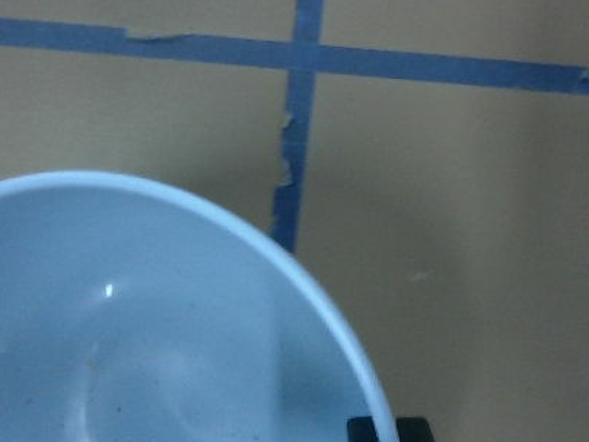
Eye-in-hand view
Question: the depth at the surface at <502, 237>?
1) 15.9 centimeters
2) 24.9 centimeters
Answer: 2

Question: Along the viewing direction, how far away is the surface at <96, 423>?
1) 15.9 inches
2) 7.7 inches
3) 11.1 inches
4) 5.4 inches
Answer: 2

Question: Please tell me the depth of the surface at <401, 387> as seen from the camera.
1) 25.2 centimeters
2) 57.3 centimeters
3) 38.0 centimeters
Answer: 1

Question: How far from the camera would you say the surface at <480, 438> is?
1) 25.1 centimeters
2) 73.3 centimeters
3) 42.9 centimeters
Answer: 1

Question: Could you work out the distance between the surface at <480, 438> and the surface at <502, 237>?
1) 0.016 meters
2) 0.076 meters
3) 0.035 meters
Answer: 2

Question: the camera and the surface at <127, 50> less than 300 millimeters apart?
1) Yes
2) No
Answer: 1

